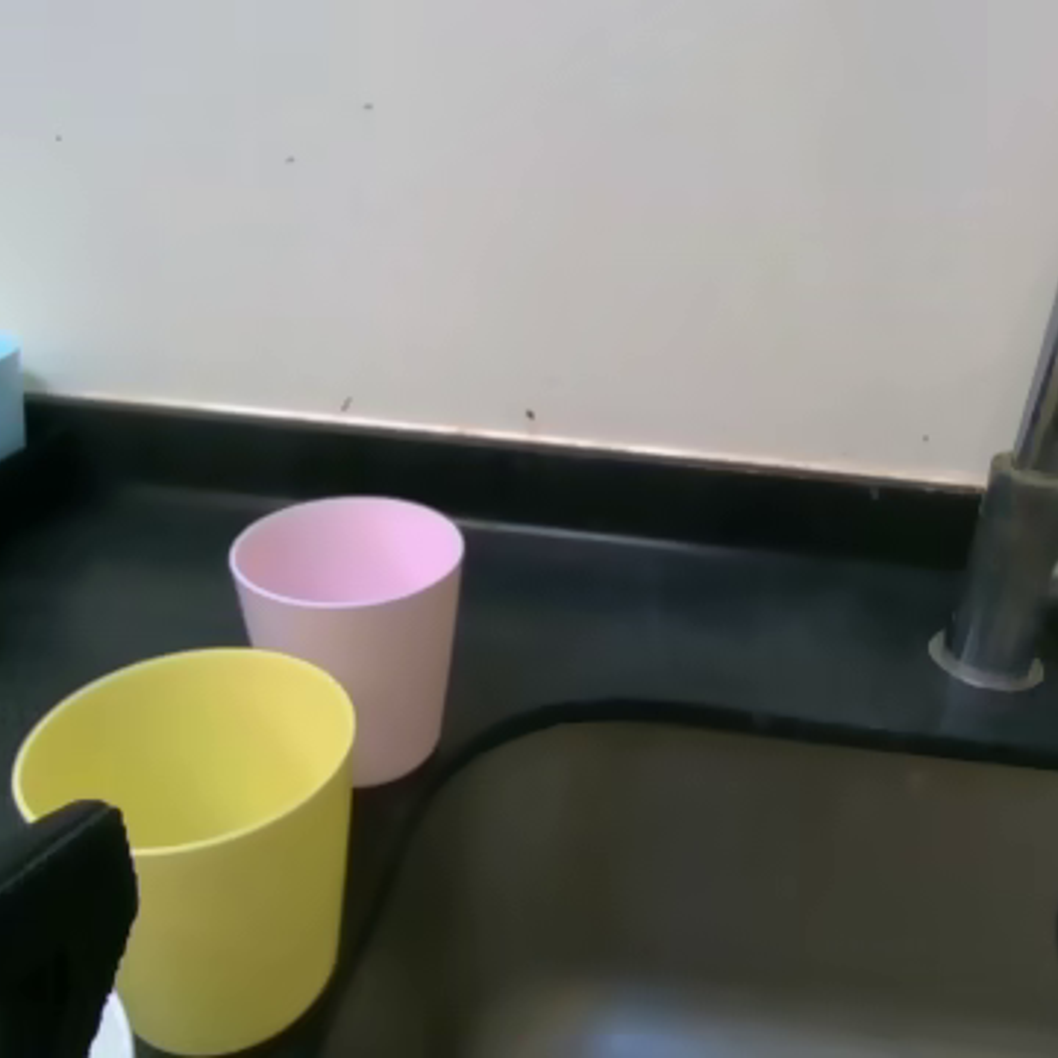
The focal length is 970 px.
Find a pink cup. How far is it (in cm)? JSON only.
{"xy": [348, 562], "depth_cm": 34.8}
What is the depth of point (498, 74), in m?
0.444
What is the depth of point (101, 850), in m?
0.091
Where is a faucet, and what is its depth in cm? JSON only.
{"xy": [1044, 562], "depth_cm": 38.6}
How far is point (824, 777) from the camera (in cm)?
36.3
